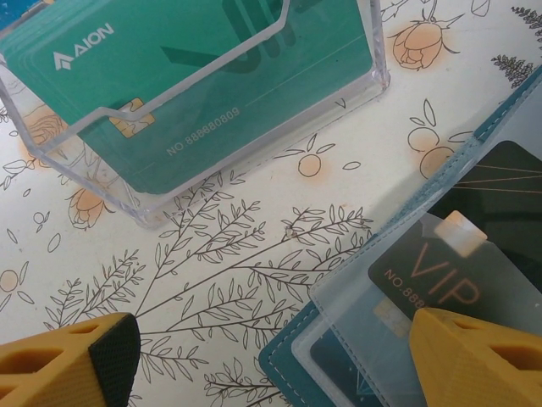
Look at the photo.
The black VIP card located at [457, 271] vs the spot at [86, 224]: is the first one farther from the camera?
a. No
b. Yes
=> a
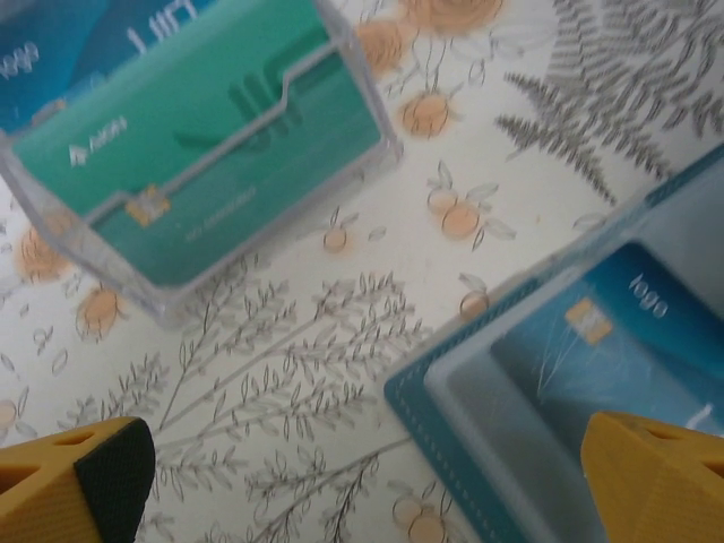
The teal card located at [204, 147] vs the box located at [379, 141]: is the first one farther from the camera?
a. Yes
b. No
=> b
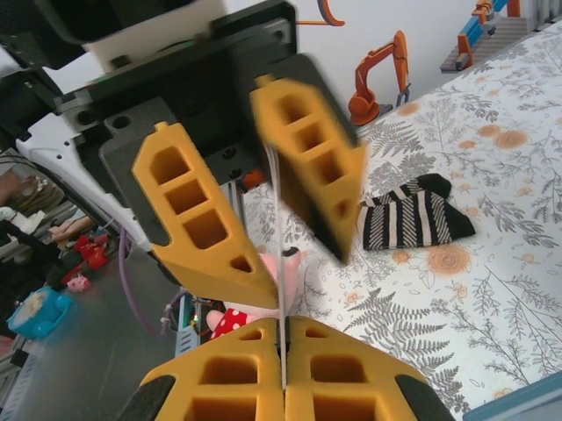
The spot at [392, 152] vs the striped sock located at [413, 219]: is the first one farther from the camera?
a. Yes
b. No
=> a
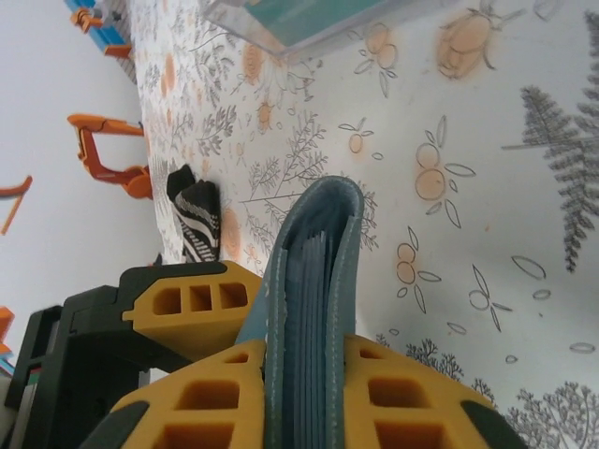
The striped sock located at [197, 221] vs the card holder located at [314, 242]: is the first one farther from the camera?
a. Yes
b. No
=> a
